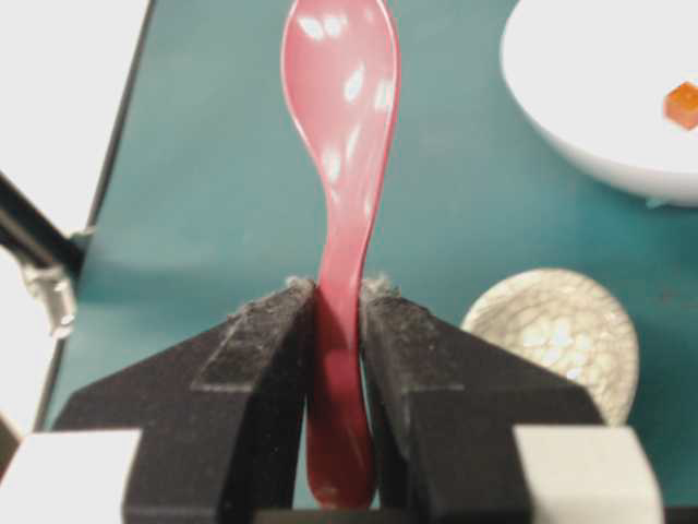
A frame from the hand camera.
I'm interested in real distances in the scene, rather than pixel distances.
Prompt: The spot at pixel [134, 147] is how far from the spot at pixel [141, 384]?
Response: ~38.2 cm

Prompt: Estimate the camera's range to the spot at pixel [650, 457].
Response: ~24.8 cm

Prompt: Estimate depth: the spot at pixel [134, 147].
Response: ~44.7 cm

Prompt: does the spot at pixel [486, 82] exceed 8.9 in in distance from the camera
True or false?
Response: true

